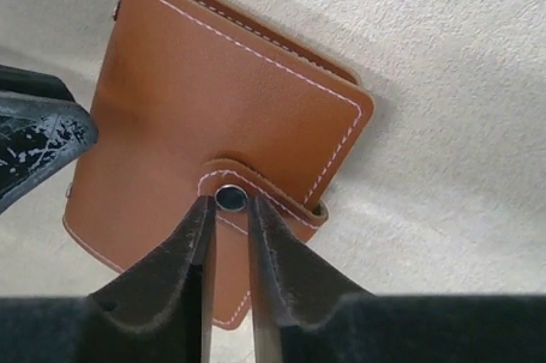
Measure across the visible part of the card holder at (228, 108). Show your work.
Actual size ≈ 7.7 cm
Edge pixels: (93, 98), (320, 196)
Apparent size = √((320 − 93)² + (196 − 98)²) = 247 px
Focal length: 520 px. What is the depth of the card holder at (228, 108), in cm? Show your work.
Distance from the camera = focal length × actual size / apparent size = 520 × 7.7 / 247 = 16.2 cm
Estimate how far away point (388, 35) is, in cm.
13.8
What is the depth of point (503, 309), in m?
0.034
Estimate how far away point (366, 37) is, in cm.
14.1
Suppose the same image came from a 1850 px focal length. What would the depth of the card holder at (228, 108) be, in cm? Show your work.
Distance from the camera = focal length × actual size / apparent size = 1850 × 7.7 / 247 = 57.7 cm
